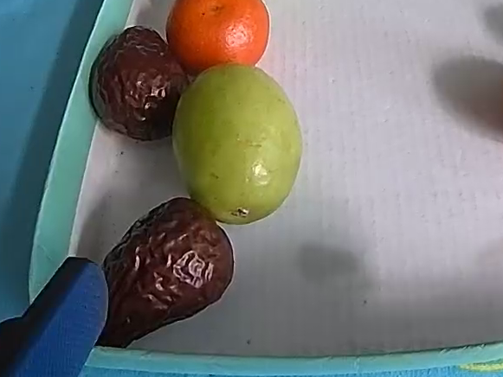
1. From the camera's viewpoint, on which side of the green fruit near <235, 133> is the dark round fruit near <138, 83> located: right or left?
left
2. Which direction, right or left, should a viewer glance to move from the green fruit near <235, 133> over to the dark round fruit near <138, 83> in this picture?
left
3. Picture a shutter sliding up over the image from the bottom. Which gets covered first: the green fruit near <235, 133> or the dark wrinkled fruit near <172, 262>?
the dark wrinkled fruit
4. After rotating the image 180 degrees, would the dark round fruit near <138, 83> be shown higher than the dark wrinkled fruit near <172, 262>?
no
